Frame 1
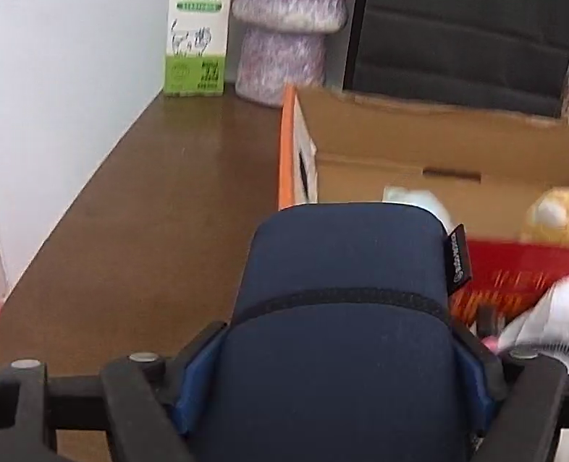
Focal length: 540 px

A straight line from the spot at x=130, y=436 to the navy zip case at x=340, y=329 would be 0.05 metres long.
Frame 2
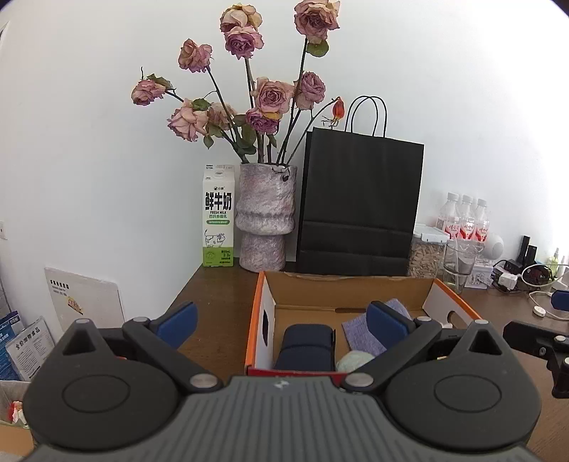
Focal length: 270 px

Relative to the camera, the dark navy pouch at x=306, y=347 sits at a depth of 0.31 metres.
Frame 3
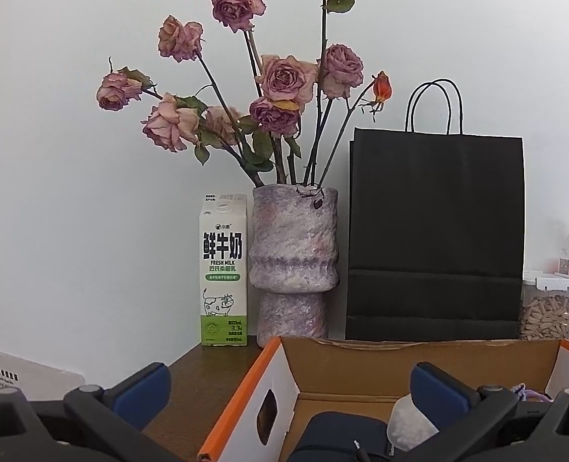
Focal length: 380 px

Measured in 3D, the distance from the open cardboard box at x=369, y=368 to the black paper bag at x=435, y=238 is 0.22 metres.
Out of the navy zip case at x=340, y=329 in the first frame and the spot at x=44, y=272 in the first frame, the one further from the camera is the spot at x=44, y=272 in the first frame.
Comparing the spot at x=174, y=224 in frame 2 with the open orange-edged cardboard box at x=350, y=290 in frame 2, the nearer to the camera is the open orange-edged cardboard box at x=350, y=290 in frame 2.
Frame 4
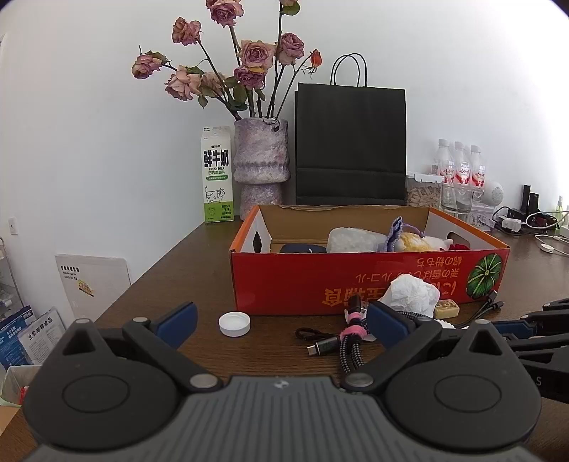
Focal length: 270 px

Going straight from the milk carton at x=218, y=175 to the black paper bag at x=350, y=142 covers 0.31 metres.
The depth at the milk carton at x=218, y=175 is 0.60 metres.
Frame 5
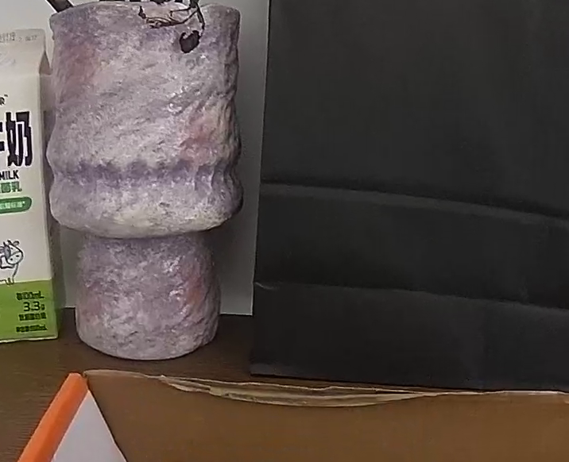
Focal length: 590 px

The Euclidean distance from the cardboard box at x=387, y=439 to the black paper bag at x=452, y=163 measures 0.19 metres.
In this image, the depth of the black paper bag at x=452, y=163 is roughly 0.36 metres.
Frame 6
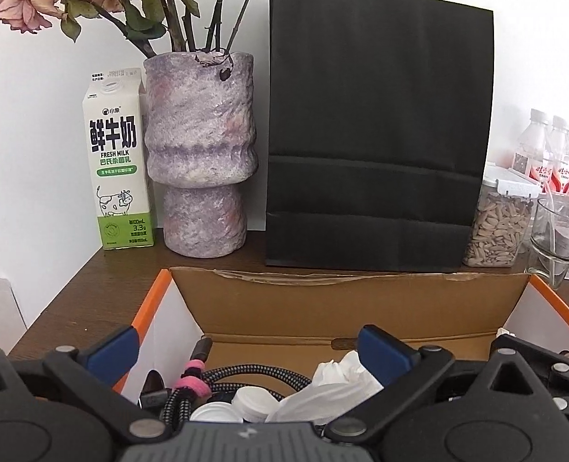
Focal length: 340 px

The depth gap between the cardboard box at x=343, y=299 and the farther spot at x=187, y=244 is 0.14 metres.
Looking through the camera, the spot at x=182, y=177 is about 0.35 metres away.
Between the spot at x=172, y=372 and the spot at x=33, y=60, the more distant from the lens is the spot at x=33, y=60.
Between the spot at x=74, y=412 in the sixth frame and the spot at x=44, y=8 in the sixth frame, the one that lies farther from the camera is the spot at x=44, y=8 in the sixth frame.
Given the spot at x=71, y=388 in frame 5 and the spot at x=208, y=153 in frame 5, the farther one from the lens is the spot at x=208, y=153 in frame 5.
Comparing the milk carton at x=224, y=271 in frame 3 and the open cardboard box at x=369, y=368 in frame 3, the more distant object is the milk carton.
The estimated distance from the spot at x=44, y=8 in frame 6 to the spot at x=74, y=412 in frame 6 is 0.33 metres.
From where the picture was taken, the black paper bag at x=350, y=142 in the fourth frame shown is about 0.55 metres away.
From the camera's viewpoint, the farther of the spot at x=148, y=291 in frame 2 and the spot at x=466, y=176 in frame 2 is the spot at x=148, y=291 in frame 2.
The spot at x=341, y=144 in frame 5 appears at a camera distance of 0.36 metres.
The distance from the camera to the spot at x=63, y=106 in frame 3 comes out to 0.74 metres.
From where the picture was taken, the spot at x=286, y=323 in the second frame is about 0.41 metres away.
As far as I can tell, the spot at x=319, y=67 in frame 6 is 0.33 metres from the camera.
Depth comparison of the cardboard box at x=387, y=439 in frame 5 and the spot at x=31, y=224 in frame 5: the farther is the spot at x=31, y=224 in frame 5.
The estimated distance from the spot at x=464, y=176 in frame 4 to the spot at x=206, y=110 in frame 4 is 0.74 metres.
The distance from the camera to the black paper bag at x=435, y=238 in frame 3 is 0.49 metres.
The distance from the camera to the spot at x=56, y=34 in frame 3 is 0.75 metres.
